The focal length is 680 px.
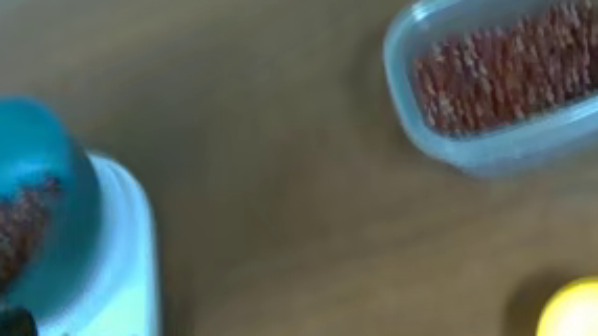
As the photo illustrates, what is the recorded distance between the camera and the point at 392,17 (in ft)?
1.71

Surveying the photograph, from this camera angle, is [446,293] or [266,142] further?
[266,142]

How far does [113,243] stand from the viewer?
0.47 meters

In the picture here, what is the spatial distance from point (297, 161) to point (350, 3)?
14.6 cm

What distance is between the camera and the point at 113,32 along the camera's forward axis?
631 millimetres

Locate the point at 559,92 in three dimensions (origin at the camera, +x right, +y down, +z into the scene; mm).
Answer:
(159, -45, 398)

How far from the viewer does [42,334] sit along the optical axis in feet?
1.52

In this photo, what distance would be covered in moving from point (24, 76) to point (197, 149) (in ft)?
0.72

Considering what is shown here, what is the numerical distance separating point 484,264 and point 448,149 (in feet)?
0.28

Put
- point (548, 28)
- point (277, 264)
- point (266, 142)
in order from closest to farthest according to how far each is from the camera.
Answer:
1. point (548, 28)
2. point (277, 264)
3. point (266, 142)

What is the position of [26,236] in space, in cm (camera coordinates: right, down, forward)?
(-18.5, 4.6, 49.5)

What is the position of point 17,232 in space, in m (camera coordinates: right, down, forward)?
(-0.192, 0.043, 0.498)

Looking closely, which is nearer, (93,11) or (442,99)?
(442,99)

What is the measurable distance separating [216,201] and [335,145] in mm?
95

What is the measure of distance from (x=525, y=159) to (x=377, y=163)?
106 millimetres

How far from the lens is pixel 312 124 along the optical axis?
503mm

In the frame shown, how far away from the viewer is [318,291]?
1.454ft

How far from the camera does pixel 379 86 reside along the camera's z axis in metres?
0.50

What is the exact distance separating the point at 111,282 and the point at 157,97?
170 mm

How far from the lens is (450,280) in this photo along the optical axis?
41.3cm

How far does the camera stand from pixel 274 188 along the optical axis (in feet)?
1.61

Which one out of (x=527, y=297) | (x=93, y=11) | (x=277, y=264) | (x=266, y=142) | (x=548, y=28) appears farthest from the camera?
(x=93, y=11)

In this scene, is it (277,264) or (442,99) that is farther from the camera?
(277,264)
